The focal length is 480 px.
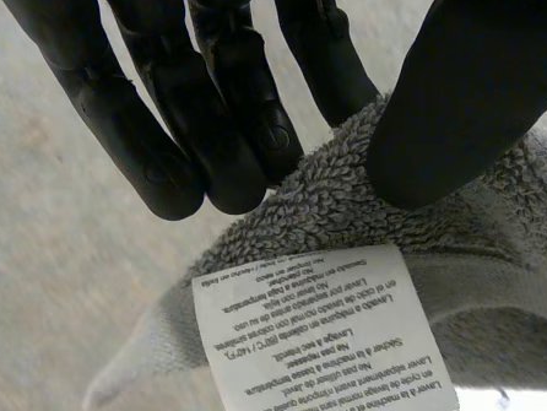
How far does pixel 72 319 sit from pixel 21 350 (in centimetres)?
6.6

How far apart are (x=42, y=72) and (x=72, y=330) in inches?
11.72

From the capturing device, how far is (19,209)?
21.60 inches

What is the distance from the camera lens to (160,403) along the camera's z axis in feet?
1.981

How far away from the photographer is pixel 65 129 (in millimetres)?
554

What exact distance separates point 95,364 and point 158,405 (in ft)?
0.313

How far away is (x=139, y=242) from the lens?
583 mm

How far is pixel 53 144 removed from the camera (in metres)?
0.552

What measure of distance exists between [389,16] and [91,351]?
1.858 feet

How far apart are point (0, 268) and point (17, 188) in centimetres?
9.3

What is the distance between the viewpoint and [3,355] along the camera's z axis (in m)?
0.557

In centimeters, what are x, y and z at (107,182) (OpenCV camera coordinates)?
(-19.4, -2.7, 57.0)

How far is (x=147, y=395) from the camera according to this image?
599 mm

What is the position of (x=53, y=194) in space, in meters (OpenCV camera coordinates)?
(-0.251, -0.012, 0.556)

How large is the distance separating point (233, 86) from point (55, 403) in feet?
1.893

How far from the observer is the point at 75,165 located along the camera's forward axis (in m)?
0.559

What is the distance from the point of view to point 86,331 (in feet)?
1.893

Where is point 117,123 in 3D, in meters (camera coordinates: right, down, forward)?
(-0.037, -0.020, 0.116)
